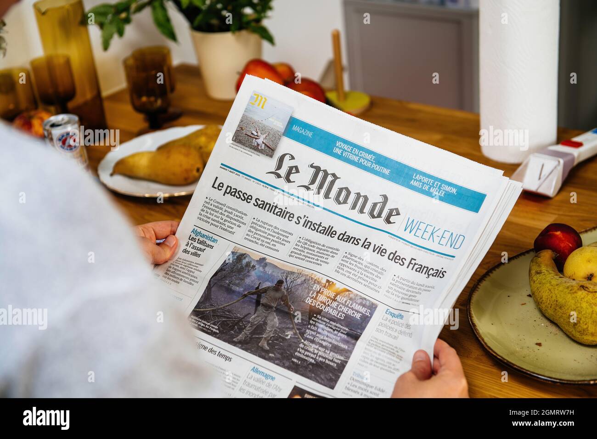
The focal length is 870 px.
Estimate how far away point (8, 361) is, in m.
0.783
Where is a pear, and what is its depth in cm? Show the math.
Position in the image: (163, 165)
Endpoints: (113, 168), (202, 163)
Span in pixels = sqrt((202 - 113)**2 + (168 - 163)**2) = 89 px
True span ~ 13.5 cm
Depth = focal length * true span / span in pixels = 870 * 13.5 / 89 = 132.0 cm
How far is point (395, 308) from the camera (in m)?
1.004
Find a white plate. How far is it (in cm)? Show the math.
Position in the image: (139, 147)
Endpoints: (104, 183), (203, 126)
Span in pixels = sqrt((203 - 104)**2 + (183 - 126)**2) = 114 px
True span ~ 17.9 cm
Depth = focal length * true span / span in pixels = 870 * 17.9 / 114 = 136.6 cm
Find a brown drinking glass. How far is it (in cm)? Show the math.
Position in the image: (148, 87)
Endpoints: (140, 55), (158, 127)
Span in pixels = sqrt((158 - 140)**2 + (127 - 55)**2) = 74 px
True span ~ 12.9 cm
Depth = focal length * true span / span in pixels = 870 * 12.9 / 74 = 151.7 cm
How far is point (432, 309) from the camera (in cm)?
99.0
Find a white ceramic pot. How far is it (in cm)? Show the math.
Position in the image: (224, 59)
Endpoints: (208, 94), (239, 30)
Span in pixels = sqrt((239 - 208)**2 + (94 - 30)**2) = 71 px
True span ~ 13.0 cm
Depth = focal length * true span / span in pixels = 870 * 13.0 / 71 = 159.3 cm
